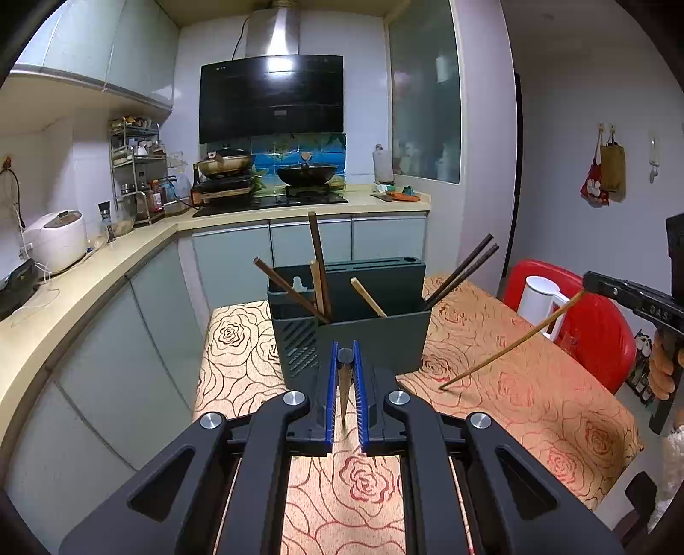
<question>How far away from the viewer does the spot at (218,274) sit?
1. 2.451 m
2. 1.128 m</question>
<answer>2</answer>
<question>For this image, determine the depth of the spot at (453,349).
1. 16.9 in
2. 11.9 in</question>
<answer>1</answer>
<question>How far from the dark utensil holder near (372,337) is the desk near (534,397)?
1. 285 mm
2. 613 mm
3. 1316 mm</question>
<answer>1</answer>
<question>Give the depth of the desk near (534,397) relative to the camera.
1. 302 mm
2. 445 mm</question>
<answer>1</answer>
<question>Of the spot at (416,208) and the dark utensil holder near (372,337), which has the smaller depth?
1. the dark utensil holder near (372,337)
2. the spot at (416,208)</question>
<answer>1</answer>
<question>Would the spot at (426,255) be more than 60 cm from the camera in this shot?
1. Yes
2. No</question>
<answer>1</answer>
